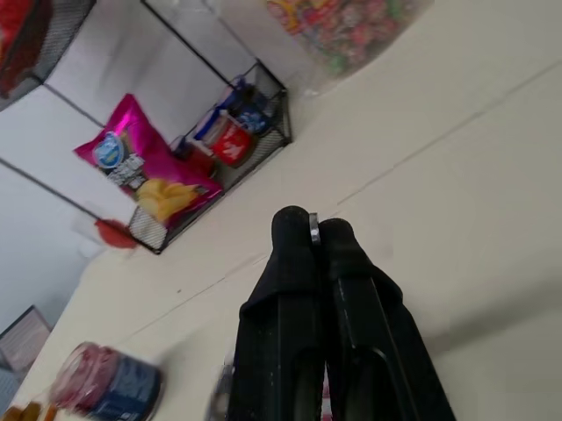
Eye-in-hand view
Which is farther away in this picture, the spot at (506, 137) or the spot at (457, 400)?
the spot at (506, 137)

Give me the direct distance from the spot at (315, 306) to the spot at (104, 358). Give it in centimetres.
31.4 cm

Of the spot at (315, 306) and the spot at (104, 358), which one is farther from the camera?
the spot at (104, 358)

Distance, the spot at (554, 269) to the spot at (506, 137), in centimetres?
10.1 cm

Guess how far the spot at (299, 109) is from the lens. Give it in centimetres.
50.6 cm

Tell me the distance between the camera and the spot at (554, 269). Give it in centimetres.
15.3 cm

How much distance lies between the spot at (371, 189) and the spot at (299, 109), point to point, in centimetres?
26.3 cm

